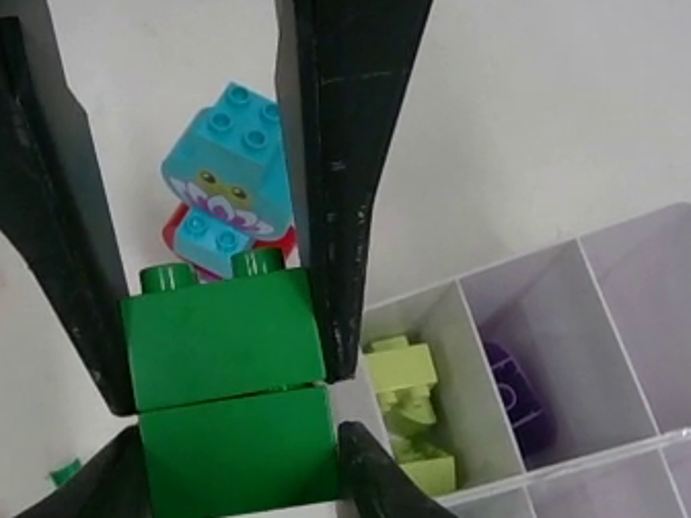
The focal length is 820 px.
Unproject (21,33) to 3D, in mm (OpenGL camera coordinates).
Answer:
(-41, 29, -103)

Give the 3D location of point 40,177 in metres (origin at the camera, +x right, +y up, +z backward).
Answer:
(-0.042, 0.011, -0.109)

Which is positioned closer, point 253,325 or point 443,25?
point 253,325

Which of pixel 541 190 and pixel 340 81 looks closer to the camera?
pixel 340 81

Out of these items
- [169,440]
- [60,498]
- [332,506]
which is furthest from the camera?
[332,506]

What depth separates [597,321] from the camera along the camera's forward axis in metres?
0.360

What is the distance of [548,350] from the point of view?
1.315 ft

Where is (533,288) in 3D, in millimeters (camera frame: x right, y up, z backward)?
(91, -15, -404)

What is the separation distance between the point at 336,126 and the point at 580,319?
0.925 feet

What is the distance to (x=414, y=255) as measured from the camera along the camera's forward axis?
482 millimetres

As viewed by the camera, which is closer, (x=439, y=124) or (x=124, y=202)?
(x=124, y=202)

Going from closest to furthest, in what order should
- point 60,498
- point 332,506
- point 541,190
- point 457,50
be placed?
1. point 60,498
2. point 332,506
3. point 541,190
4. point 457,50

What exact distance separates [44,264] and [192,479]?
4.3cm

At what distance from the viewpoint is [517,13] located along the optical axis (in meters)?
0.588

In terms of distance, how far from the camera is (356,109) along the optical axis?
0.374 ft

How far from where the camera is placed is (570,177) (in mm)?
530

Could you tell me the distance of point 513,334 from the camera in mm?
430

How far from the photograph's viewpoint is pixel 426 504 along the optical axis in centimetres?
10.1

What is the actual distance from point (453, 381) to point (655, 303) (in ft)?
0.331

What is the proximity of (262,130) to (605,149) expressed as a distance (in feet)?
0.957

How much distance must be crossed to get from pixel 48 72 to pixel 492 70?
18.76 inches

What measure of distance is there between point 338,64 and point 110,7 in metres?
0.464

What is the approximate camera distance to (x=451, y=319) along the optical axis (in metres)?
0.380
